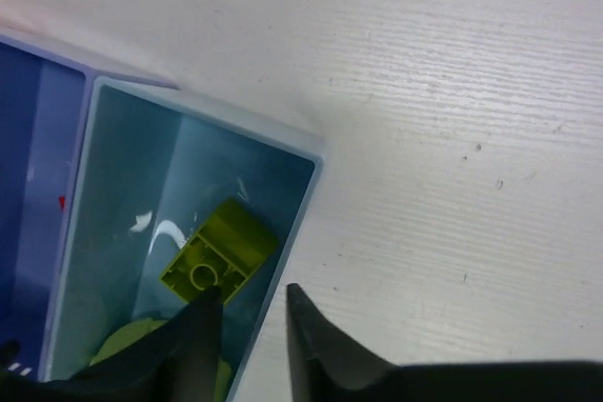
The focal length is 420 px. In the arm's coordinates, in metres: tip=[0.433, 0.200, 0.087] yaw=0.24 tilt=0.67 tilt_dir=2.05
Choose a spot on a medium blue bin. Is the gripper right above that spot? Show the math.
Medium blue bin: pixel (9, 99)
Spot straight below the gripper: (275, 259)
Offset right in the picture ≈ -0.117 m
Offset up in the picture ≈ 0.073 m
Picture right, in the arm's axes = (cos(yaw), sin(yaw)) = (cos(0.24), sin(0.24)) = (0.971, 0.238)
Picture up, in the arm's axes = (-sin(yaw), cos(yaw)) = (-0.238, 0.971)
Move = offset right · picture right + offset up · picture up = -0.117 · (0.971, 0.238) + 0.073 · (-0.238, 0.971) = (-0.131, 0.043) m
Target = tip + move = (0.433, 0.200) + (-0.131, 0.043) = (0.302, 0.243) m
Length of the move = √((-0.131)² + 0.043²) = 0.138 m
Lined up (within 0.02 m)? 0.138 ≥ 0.02, so no
